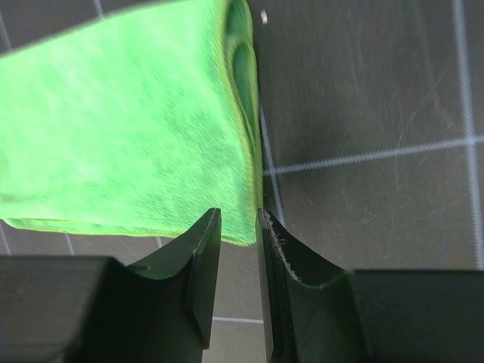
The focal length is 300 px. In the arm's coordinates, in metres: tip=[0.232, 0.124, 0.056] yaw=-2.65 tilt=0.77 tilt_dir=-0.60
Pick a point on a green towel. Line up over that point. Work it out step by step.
Green towel: at (130, 122)
Where the gripper would land: (268, 195)
Error right in the picture ~ -0.094 m
Error up in the picture ~ 0.046 m
Picture right, in the arm's axes = (cos(yaw), sin(yaw)) = (cos(-2.65), sin(-2.65)) = (-0.882, -0.472)
Picture up, in the arm's axes = (-sin(yaw), cos(yaw)) = (0.472, -0.882)
Move = error right * picture right + error up * picture up = -0.094 * (-0.882, -0.472) + 0.046 * (0.472, -0.882) = (0.105, 0.004) m
Goal = tip + move = (0.232, 0.124) + (0.105, 0.004) = (0.337, 0.128) m
Length of the move = sqrt(0.105**2 + 0.004**2) = 0.105 m
Lined up before the move (within 0.02 m)? 0.105 >= 0.02, so no
